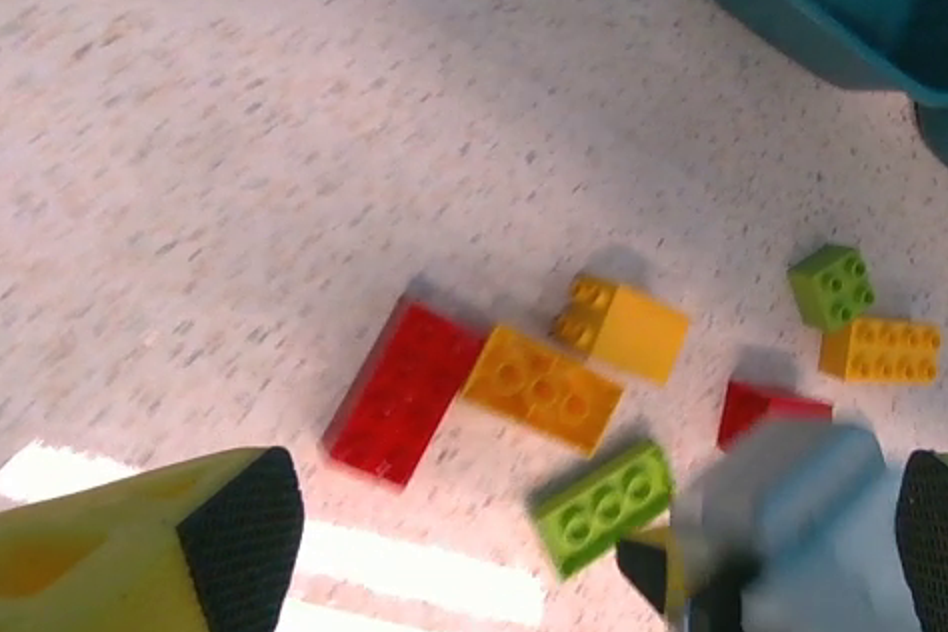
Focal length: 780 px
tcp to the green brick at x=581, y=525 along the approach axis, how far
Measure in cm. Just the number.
16.4
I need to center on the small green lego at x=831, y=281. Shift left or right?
right
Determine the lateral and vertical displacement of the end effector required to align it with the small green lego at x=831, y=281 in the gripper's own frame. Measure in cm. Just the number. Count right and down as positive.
[10.9, 12.6]
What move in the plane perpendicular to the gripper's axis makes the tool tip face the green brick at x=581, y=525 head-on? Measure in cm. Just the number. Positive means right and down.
[-0.7, 19.8]
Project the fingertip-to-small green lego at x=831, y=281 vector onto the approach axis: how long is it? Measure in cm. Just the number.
24.5
